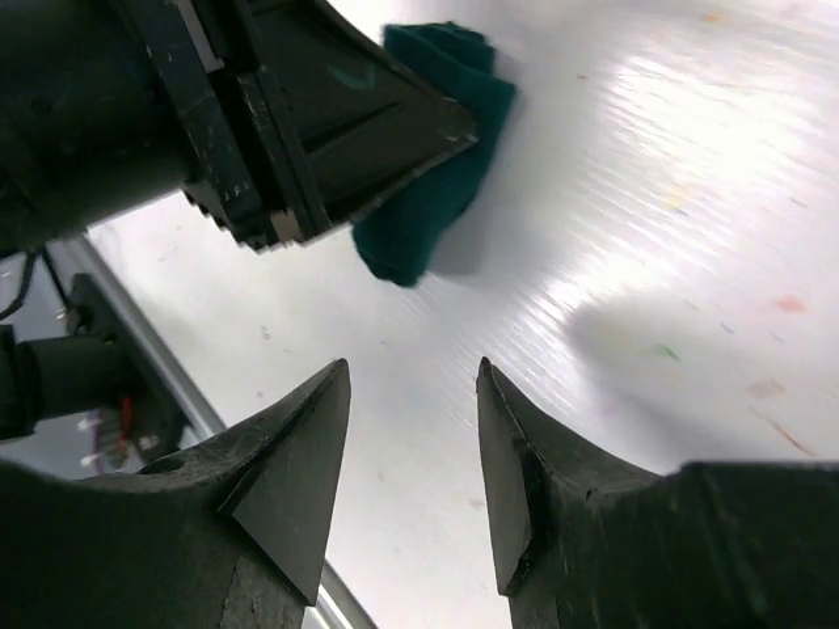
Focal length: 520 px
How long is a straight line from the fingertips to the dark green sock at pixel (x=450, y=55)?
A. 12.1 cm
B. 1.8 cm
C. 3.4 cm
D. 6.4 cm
A. 12.1 cm
